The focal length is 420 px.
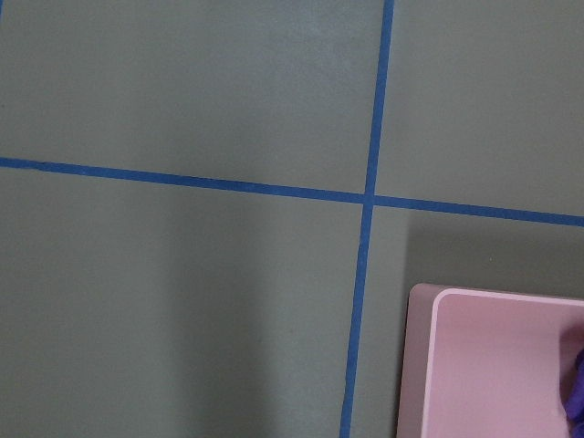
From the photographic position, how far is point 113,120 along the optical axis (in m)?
0.43

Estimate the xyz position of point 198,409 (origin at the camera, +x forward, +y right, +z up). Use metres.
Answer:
(0.421, -0.094, -0.191)

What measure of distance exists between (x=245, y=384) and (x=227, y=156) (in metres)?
0.23

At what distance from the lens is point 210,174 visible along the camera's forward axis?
42.7 cm

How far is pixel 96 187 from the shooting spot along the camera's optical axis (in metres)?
0.43

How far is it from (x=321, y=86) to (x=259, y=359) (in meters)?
0.28

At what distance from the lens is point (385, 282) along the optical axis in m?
0.42

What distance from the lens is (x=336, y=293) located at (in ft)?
1.39

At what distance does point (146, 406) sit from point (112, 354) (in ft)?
0.20

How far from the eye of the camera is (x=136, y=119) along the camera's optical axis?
42.9cm

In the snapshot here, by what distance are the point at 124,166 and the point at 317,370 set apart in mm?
283

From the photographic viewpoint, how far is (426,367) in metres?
0.32

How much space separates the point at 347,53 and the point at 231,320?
0.965 ft

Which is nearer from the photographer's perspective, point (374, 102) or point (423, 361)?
point (423, 361)

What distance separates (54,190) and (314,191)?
10.41 inches

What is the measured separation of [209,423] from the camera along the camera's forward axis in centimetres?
42.0

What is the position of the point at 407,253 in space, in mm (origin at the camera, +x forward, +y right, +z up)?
(423, 114, -36)

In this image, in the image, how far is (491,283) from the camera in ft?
1.38

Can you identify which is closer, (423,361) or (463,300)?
(423,361)

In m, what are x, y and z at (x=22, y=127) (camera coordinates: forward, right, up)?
(0.431, -0.277, 0.093)

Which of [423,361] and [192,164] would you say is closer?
[423,361]
